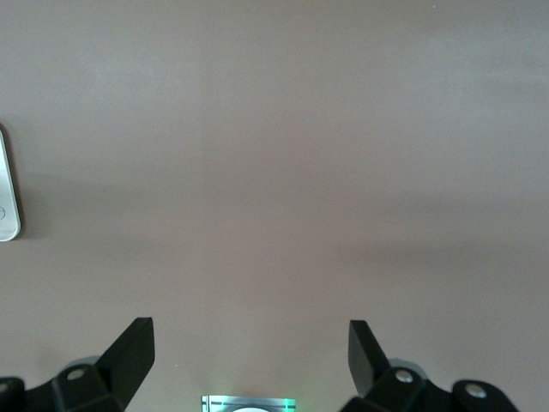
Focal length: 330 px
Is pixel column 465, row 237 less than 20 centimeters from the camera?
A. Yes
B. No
B
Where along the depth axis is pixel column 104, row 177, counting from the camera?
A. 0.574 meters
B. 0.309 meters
A
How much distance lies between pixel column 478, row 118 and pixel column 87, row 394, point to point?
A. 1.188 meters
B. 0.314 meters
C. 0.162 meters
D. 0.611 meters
D
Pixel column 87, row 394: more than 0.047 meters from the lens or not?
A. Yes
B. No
A
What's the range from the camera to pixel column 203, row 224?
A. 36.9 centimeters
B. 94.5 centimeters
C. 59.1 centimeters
C
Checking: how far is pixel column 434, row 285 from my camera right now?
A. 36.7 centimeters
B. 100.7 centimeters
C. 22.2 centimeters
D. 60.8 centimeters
D
